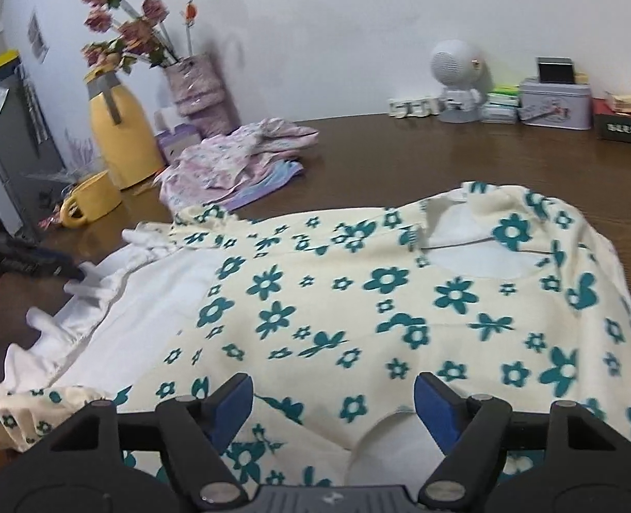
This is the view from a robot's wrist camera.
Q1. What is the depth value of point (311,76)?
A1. 77.5 centimetres

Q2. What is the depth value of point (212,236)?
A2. 40.8 centimetres

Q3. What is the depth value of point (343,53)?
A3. 69.1 centimetres

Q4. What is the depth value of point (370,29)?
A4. 62.1 centimetres

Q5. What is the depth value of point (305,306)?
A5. 26.8 centimetres

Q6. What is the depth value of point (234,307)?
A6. 28.9 centimetres

